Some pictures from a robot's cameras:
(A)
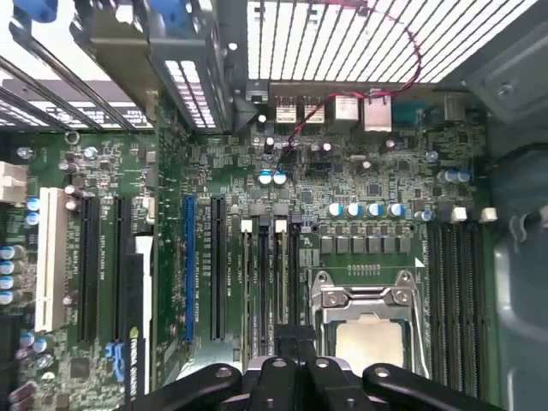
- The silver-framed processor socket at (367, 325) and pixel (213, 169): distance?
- Around 14.2cm.
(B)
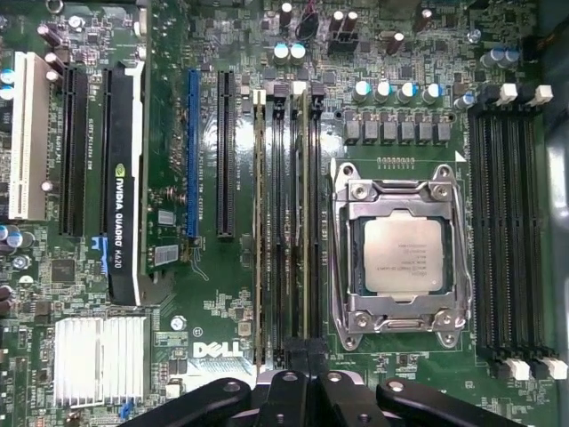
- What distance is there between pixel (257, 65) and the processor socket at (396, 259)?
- Best guess: 13.4cm.
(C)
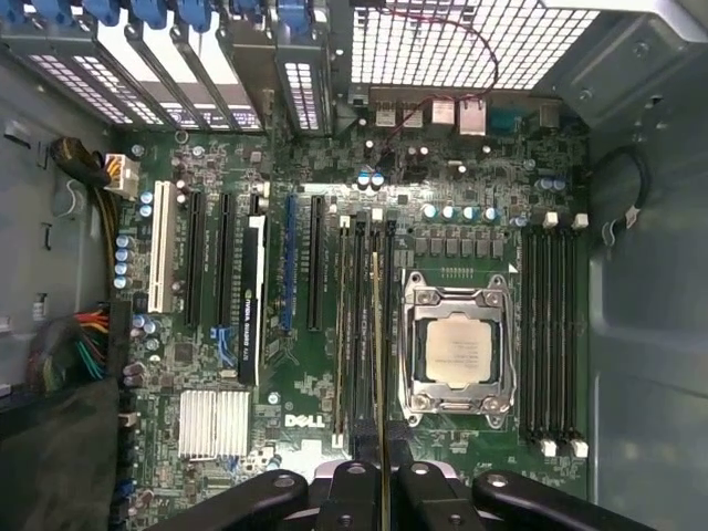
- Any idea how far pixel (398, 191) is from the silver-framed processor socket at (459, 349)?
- It's about 11.4cm.
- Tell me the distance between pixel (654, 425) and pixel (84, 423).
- approx 30.9cm
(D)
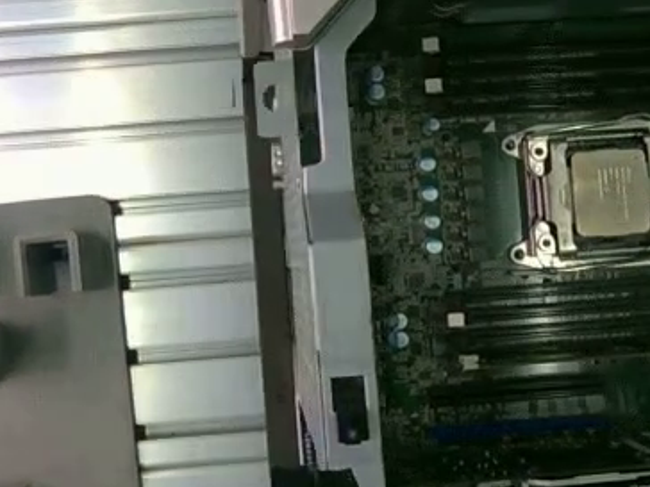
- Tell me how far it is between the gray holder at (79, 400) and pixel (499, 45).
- It comes to 28.3cm.
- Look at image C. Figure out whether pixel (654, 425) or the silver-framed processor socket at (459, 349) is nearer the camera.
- Pixel (654, 425) sits closer.
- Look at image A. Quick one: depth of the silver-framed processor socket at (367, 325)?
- I'd say 21.6cm.
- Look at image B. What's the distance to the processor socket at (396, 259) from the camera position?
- I'd estimate 19.0cm.
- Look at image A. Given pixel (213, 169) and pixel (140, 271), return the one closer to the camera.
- Pixel (140, 271).
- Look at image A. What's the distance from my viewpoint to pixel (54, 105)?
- Its depth is about 17.8cm.
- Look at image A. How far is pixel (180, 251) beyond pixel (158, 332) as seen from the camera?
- Around 4.0cm deeper.
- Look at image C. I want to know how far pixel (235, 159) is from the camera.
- Close to 30.2cm.
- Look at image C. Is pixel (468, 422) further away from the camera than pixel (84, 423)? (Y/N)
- Y
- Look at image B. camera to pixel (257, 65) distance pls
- 20.0cm from the camera.
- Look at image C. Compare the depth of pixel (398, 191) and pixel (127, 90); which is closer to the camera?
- It looks like pixel (127, 90) is nearer.
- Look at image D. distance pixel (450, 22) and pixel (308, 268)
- Close to 20.2cm.
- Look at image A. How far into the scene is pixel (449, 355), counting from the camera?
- Looks like 22.2cm.
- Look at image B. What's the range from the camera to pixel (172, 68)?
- I'd estimate 15.2cm.
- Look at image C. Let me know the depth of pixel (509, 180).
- Around 30.4cm.
